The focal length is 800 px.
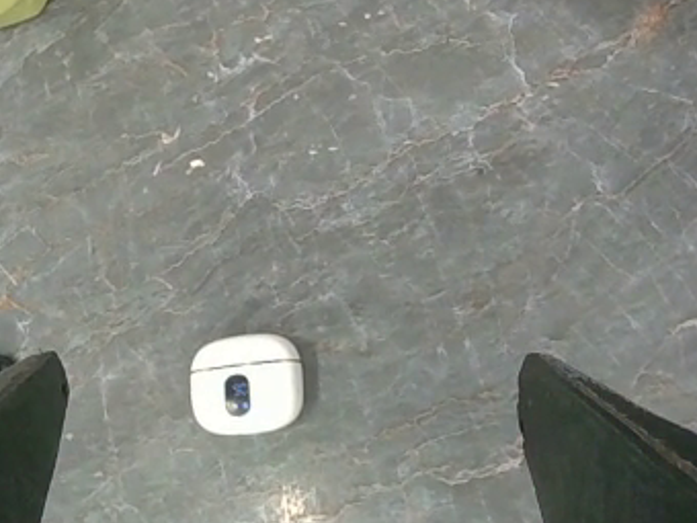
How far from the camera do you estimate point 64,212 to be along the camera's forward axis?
43.5cm

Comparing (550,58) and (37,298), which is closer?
(550,58)

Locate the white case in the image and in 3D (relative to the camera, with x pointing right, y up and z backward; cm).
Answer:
(244, 384), at (-4.7, -5.5, -36.0)

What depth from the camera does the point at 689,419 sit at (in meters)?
0.33

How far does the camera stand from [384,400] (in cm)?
36.6

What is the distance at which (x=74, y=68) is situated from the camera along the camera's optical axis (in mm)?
457

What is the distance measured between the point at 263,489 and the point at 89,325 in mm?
129

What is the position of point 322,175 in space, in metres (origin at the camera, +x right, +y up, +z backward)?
(-0.013, 0.043, -0.400)

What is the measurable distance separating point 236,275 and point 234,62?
0.12m

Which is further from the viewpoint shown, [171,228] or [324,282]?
[171,228]

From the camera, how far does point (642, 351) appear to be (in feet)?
1.13

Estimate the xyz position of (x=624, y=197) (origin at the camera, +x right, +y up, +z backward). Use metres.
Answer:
(0.121, 0.028, -0.360)

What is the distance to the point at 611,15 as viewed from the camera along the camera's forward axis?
0.38 meters

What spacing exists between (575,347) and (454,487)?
80mm

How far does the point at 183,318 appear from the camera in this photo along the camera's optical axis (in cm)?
40.2

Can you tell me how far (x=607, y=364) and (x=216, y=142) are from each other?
0.22 meters

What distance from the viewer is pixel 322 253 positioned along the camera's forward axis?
0.39 meters
